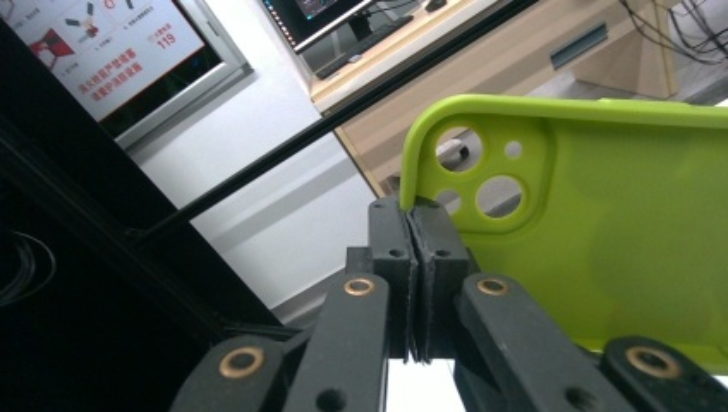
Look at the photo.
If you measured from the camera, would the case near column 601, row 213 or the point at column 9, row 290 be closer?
The case near column 601, row 213, by the look of it.

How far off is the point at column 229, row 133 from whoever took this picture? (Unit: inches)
The camera is 51.2 inches from the point at column 229, row 133.

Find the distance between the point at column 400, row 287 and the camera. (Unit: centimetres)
Roughly 7.8 centimetres from the viewpoint.

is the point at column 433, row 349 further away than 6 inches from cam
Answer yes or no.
no

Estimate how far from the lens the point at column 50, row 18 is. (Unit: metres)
I'd say 1.082 metres.

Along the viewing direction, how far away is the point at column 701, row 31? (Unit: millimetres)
I'd say 1344 millimetres.

